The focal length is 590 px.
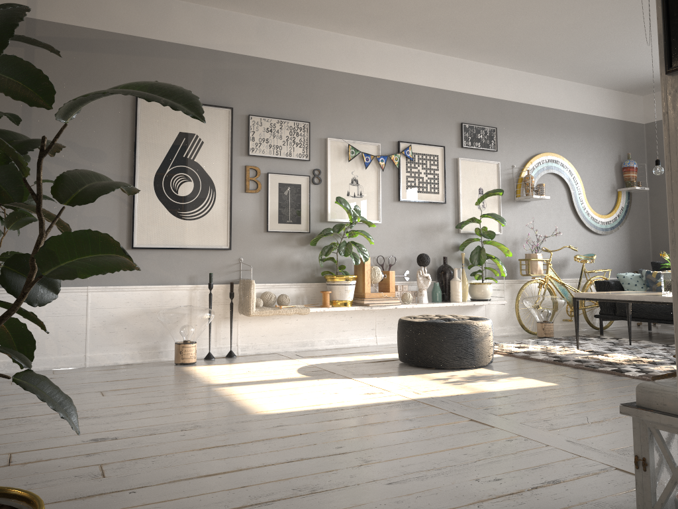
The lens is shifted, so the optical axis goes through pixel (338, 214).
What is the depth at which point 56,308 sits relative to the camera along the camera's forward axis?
435 centimetres

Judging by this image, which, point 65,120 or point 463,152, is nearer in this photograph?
point 65,120

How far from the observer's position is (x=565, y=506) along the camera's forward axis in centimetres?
179

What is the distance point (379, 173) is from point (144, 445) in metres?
3.78

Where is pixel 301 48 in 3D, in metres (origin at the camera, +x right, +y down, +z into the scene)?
(-0.35, -1.55, 5.49)

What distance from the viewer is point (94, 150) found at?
180 inches

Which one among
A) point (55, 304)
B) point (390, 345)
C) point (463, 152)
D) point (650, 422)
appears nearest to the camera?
point (650, 422)

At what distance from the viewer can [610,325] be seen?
684 centimetres

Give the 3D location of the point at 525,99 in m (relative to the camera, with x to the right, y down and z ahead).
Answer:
(2.16, -1.34, 6.80)

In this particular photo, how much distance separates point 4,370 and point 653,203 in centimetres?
744

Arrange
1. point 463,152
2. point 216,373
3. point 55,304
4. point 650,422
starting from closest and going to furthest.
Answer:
point 650,422 < point 216,373 < point 55,304 < point 463,152

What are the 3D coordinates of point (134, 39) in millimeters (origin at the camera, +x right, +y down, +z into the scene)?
(-1668, -1427, 4782)

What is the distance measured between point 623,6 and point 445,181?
2.25 meters

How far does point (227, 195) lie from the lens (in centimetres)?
501

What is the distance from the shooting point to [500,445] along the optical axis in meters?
2.40

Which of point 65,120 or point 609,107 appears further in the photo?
point 609,107

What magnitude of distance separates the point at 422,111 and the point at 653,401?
4.71 metres

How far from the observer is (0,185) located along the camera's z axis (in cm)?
121

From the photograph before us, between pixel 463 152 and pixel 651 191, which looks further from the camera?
pixel 651 191

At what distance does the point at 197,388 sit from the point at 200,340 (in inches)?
50.6

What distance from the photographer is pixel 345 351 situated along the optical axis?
512 centimetres

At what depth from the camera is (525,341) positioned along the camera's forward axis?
18.6ft

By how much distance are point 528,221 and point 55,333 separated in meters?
4.92
